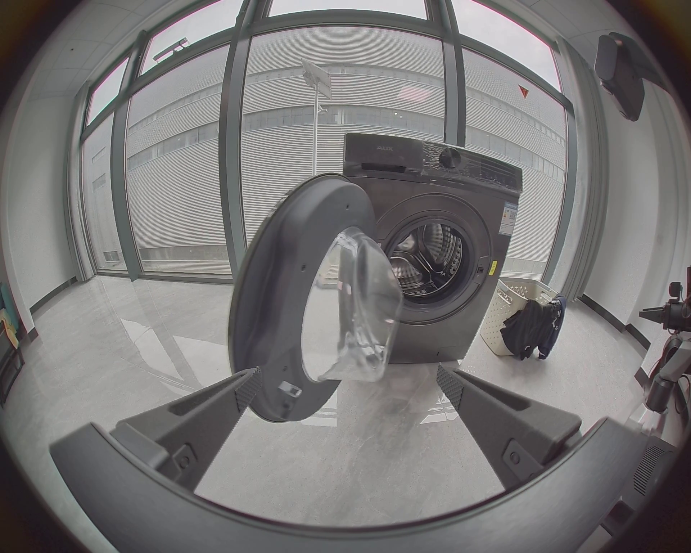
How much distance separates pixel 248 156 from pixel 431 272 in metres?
1.377

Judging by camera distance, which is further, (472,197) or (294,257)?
(472,197)

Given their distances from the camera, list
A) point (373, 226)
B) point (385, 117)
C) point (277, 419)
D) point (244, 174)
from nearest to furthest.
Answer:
point (277, 419)
point (373, 226)
point (385, 117)
point (244, 174)

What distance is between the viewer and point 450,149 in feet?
1.335

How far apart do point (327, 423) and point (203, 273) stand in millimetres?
1607

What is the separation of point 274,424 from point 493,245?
3.090 feet

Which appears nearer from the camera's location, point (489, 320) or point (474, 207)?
point (474, 207)

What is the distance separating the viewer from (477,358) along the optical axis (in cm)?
75.9

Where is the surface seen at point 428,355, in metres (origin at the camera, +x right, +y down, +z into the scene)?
(0.361, 0.340, 0.724)

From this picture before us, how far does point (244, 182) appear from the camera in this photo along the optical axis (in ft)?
3.772

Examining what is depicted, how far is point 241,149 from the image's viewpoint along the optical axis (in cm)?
105.0

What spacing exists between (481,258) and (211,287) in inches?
68.78

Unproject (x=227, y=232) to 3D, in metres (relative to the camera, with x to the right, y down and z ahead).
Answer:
(-0.803, -0.305, 1.143)

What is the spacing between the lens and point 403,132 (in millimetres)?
992

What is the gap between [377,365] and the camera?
25.3cm

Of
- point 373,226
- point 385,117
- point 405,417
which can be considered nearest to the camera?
point 373,226

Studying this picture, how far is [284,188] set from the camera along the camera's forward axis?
46.12 inches

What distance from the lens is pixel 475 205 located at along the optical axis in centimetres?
47.2

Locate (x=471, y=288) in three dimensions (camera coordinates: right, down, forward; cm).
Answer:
(45.6, 4.3, 59.1)

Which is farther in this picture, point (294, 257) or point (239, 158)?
point (239, 158)

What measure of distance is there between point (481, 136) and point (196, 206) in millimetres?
2190

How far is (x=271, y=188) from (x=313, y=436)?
1.377 m

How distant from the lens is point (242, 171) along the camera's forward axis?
3.659 feet
